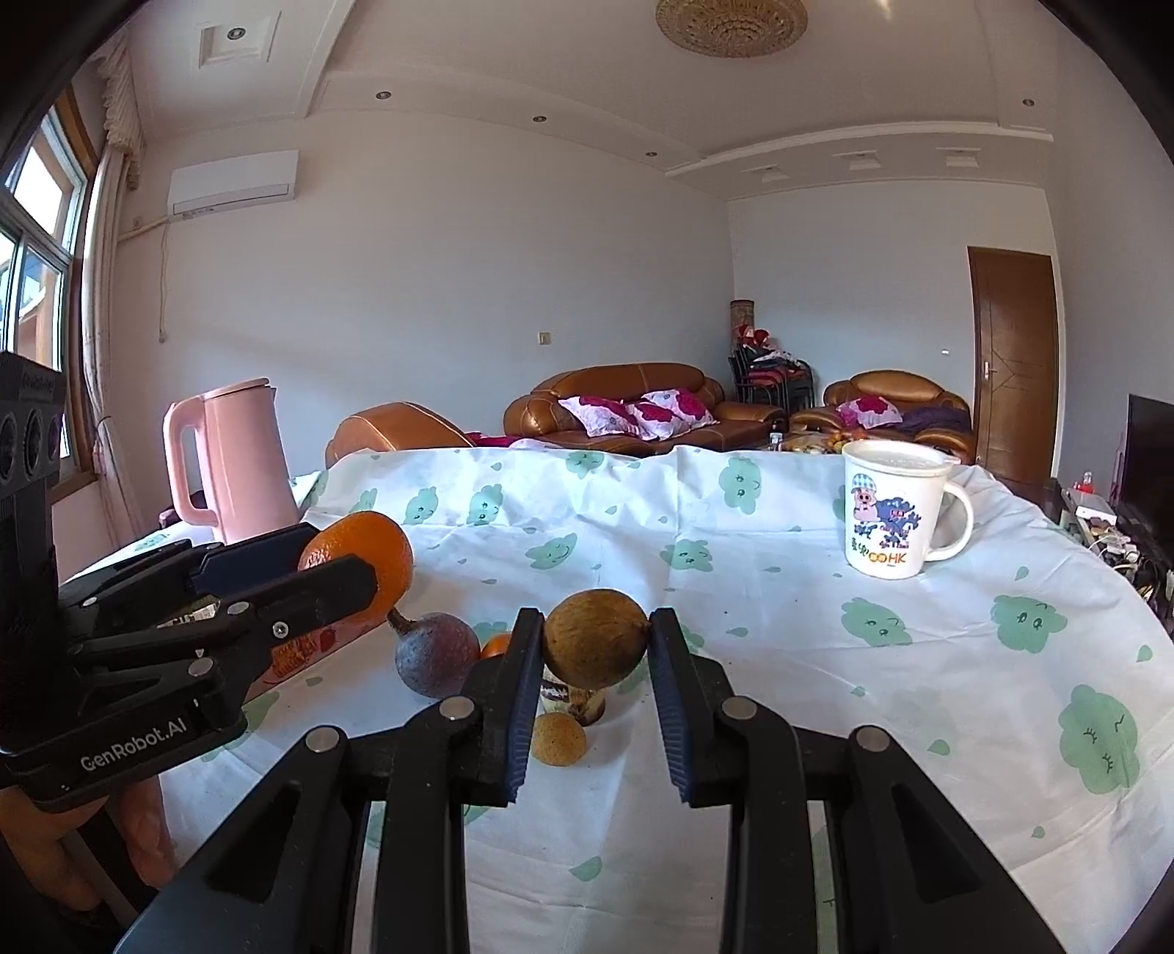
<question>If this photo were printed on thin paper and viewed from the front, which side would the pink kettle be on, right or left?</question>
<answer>left</answer>
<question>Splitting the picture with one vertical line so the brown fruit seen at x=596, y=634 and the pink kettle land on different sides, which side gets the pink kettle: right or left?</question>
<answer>left</answer>
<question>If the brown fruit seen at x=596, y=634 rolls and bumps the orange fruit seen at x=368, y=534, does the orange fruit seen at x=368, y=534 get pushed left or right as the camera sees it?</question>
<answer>left</answer>
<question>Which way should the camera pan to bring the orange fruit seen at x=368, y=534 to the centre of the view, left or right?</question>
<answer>left</answer>
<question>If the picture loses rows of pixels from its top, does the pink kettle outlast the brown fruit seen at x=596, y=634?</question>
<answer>no</answer>
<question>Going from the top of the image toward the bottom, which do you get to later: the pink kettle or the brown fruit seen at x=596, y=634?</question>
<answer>the brown fruit</answer>
